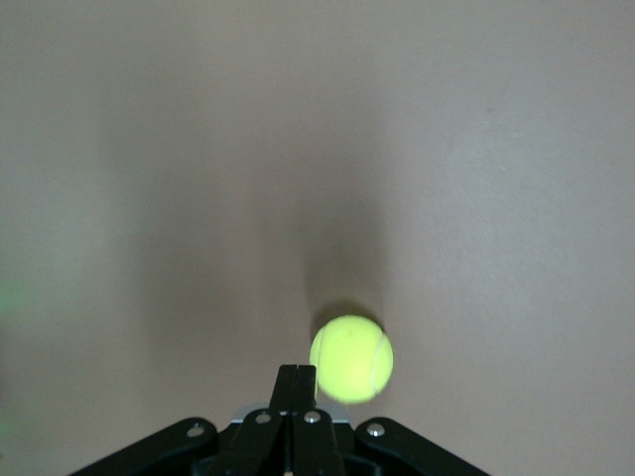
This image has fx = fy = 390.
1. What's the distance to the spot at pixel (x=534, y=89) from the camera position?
about 28.3 cm
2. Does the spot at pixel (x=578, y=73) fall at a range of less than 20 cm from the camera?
no
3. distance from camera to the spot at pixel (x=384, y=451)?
about 10.0 cm
